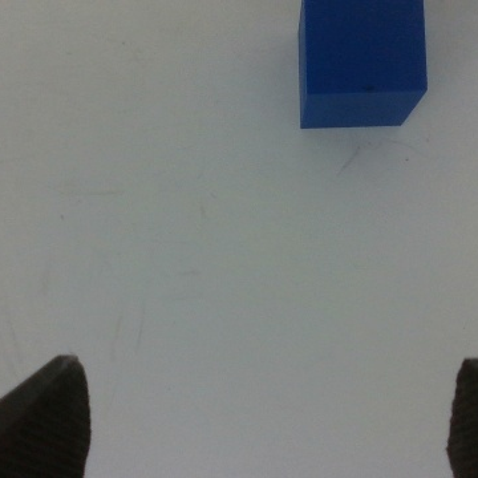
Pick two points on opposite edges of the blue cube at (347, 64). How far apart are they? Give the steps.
True size ≈ 5.2 cm
Edge pixels: (299, 64), (426, 64)
Size in the image = 426 − 299 = 127 px
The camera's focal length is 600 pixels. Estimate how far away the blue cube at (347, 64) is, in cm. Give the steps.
Depth = focal length × true size / size in the image = 600 × 5.2 / 127 = 24.6 cm
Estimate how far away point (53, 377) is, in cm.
10.3
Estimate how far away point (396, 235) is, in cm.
29.1
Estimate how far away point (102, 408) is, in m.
0.289
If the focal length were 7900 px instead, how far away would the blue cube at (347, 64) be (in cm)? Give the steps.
Depth = focal length × true size / size in the image = 7900 × 5.2 / 127 = 323.5 cm
